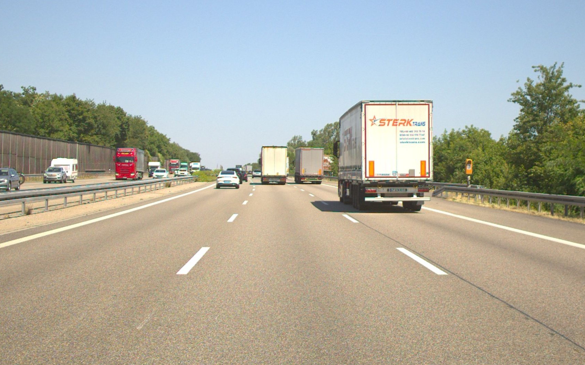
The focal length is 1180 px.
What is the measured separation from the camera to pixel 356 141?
5129 centimetres

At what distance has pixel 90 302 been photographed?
13251mm

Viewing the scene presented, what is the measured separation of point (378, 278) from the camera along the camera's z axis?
16.4 m

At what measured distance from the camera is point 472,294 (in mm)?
14399

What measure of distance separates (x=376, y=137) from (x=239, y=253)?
827 inches

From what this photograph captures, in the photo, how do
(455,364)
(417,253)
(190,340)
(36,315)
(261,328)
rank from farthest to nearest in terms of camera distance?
(417,253)
(36,315)
(261,328)
(190,340)
(455,364)

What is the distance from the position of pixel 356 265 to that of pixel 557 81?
4483cm

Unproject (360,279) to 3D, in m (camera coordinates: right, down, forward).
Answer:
(0.93, 1.32, 16.11)

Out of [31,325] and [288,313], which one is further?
[288,313]

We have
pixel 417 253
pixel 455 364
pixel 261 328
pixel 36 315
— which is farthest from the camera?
pixel 417 253

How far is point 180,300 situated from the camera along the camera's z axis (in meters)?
13.6

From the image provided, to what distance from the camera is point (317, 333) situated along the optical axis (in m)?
10.8

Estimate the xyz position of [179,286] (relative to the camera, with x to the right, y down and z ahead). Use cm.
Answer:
(-144, 132, 1503)

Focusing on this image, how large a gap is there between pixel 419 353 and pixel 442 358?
296mm

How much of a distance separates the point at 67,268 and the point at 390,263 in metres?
5.16

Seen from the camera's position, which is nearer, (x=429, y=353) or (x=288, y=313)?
(x=429, y=353)

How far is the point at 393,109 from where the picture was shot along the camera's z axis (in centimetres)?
4130

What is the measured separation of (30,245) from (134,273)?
6469 mm

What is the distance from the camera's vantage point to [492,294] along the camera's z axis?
14.5 metres

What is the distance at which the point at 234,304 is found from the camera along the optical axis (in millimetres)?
13149

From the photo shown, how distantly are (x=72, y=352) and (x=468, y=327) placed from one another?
3901 millimetres

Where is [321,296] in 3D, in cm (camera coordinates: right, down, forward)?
(35, 135, 1402)

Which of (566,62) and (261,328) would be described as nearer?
(261,328)
